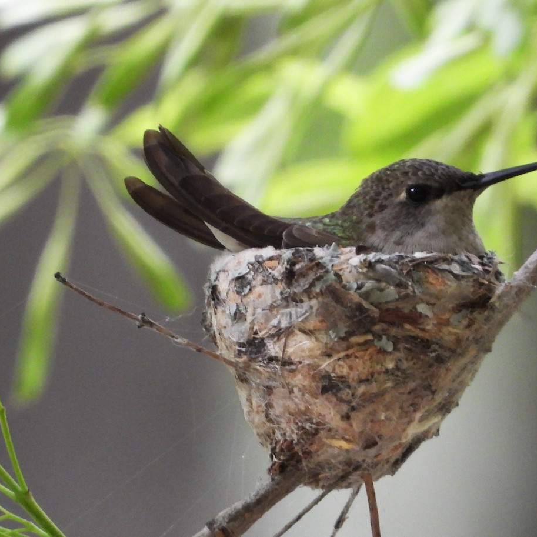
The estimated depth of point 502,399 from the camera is 21.9 cm.
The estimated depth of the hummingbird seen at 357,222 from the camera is 17.9 cm.
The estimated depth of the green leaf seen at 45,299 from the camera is 21.3 cm.
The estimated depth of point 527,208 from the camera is 20.7 cm.
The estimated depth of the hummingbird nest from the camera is 14.7 cm.
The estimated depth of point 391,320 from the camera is 15.0 cm.
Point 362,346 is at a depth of 14.8 cm.
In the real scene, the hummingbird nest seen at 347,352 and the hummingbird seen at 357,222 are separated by 3.8 cm, point to point.
